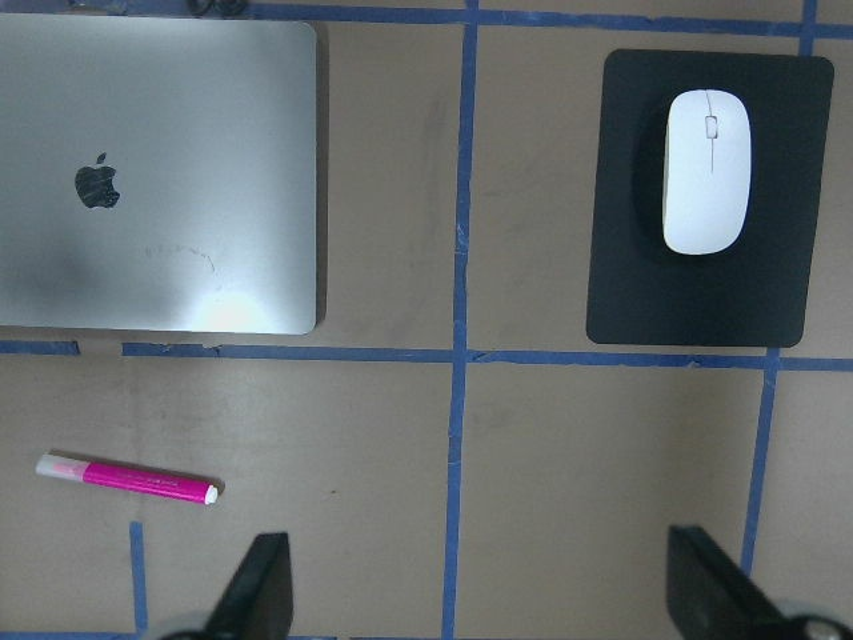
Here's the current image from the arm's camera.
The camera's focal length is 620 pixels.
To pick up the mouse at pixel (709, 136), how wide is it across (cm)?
6.0 centimeters
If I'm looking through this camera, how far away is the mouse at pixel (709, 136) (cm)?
41.2 centimeters
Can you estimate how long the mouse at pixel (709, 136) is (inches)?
4.3 inches
